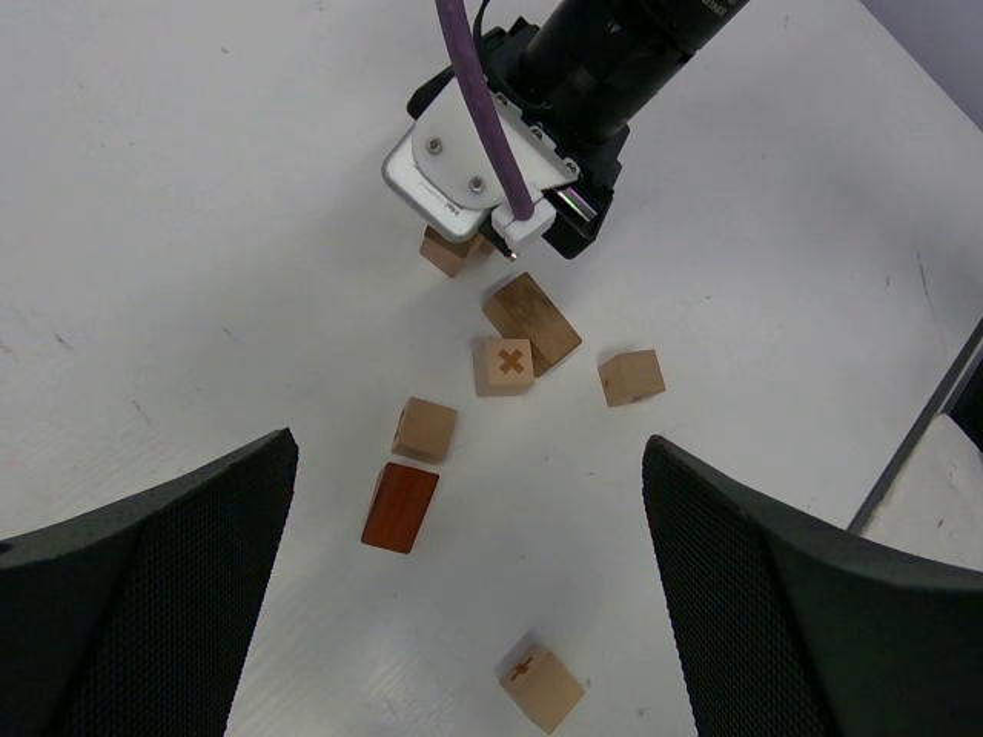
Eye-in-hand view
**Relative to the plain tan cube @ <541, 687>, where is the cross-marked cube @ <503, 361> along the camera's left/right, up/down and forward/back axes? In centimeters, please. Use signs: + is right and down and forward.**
(-2.0, -17.8, 4.6)

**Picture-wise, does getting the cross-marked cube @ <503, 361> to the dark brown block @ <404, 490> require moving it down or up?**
down

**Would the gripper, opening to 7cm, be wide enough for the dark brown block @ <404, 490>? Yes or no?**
Yes

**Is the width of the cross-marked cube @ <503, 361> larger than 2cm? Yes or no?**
Yes

